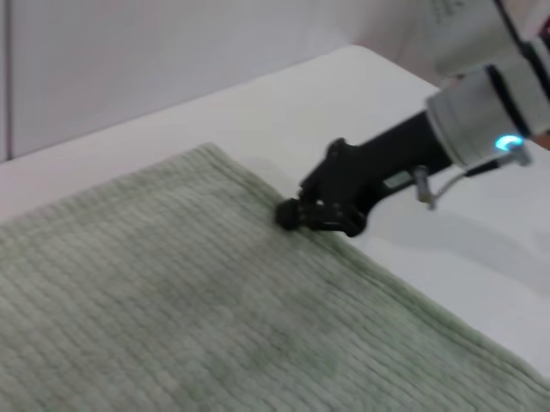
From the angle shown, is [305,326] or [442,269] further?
[442,269]

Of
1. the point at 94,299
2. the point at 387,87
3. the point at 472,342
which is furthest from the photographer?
the point at 387,87

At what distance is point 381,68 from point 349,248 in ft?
1.30

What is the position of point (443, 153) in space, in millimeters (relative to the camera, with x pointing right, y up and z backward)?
(113, 36, -343)

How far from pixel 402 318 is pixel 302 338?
0.09 metres

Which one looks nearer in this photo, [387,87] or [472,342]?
[472,342]

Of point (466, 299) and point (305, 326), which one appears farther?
point (466, 299)

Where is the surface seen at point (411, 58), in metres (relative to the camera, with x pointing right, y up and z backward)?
(0.262, 0.277, -0.974)

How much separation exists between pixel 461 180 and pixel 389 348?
0.27 meters

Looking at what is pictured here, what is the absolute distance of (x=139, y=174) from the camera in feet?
1.36

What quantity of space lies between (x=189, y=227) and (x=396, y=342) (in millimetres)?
171

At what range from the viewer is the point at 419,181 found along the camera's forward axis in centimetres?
35.0

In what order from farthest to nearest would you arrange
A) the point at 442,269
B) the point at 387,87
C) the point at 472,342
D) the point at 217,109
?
the point at 387,87 → the point at 217,109 → the point at 442,269 → the point at 472,342

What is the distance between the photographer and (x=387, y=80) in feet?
2.32

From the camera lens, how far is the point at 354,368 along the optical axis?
34.3cm

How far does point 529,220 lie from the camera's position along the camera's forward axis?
1.768 feet

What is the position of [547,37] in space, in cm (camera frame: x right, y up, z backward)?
(16.2, 10.0, -30.7)

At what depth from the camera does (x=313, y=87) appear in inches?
24.93

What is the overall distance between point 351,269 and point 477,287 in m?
0.11

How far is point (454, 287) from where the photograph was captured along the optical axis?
1.410 ft

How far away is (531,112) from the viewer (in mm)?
311

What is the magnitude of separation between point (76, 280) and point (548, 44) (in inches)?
12.43

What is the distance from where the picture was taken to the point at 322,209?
1.246 feet
